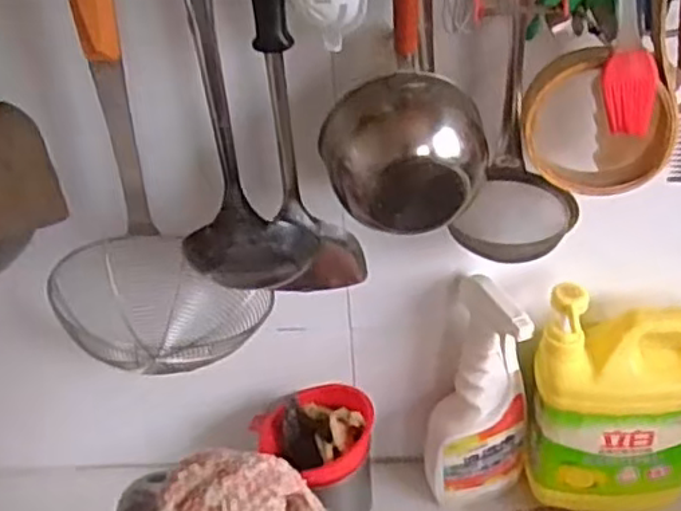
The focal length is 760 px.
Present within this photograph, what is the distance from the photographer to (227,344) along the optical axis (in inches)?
24.84

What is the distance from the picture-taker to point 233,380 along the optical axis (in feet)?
2.757

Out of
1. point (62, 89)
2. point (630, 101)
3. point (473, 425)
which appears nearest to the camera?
point (630, 101)

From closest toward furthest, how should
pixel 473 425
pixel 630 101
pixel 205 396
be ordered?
pixel 630 101
pixel 473 425
pixel 205 396

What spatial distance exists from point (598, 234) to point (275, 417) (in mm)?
457

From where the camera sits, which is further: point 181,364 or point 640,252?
point 640,252

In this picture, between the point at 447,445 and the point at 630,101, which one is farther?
the point at 447,445

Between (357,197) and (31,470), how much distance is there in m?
0.465

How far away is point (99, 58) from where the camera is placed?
47.0 centimetres

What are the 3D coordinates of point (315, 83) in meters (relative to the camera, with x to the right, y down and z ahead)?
(-0.018, -0.124, 0.544)

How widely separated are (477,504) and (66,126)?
0.500m

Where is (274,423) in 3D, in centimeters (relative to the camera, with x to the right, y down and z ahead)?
(-5.9, 15.0, 70.4)

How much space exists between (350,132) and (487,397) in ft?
0.977

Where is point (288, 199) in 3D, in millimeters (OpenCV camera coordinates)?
(-35, -39, 519)

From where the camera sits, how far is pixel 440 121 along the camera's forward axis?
47.5 centimetres

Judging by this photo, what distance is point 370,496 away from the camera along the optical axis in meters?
0.732

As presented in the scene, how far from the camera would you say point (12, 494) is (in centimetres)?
73.9

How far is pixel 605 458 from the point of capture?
653 mm

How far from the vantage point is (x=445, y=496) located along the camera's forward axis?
2.376 ft

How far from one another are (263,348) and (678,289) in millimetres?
490

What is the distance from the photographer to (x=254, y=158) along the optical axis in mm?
582

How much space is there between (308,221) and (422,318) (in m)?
0.195
